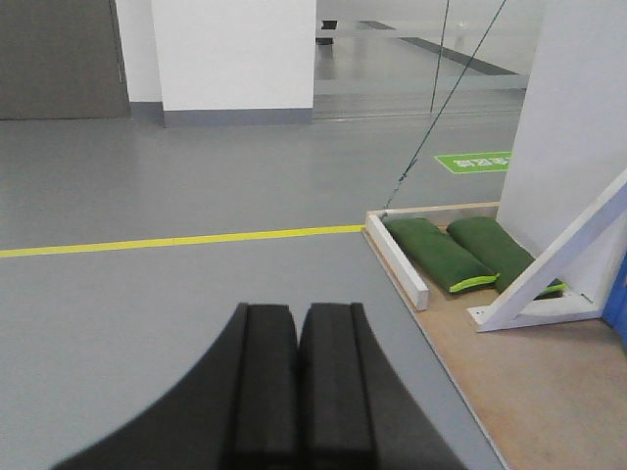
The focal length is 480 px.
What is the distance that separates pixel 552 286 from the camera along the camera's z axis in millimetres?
1520

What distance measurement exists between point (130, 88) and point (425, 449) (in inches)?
133.49

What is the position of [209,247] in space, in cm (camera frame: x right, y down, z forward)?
(-34.3, 12.5, 182.6)

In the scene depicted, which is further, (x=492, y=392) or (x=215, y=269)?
(x=215, y=269)

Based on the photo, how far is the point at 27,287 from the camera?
1.60 m

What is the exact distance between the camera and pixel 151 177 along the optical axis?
2390 millimetres

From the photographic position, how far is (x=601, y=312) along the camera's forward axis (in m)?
1.45

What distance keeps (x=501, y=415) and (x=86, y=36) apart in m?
3.01

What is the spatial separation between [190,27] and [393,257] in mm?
1966

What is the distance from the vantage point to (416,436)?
8.9 cm

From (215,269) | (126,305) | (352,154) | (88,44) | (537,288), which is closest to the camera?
(537,288)

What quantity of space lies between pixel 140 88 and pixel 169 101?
1.010ft

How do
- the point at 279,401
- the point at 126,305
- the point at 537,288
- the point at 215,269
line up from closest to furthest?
the point at 279,401 < the point at 537,288 < the point at 126,305 < the point at 215,269

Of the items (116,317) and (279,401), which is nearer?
(279,401)

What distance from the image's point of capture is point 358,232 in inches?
75.86

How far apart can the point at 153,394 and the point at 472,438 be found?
30.24 inches

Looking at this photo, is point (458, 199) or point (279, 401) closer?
point (279, 401)

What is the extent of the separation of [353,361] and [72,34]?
3.38 m

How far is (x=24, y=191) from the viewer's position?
224.4cm

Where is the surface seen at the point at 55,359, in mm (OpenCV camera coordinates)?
(-660, 393, 1315)

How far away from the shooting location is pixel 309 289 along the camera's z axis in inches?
62.86

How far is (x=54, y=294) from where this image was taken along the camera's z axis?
156.5cm

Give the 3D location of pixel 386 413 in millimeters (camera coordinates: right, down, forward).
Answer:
(17, 39, 95)
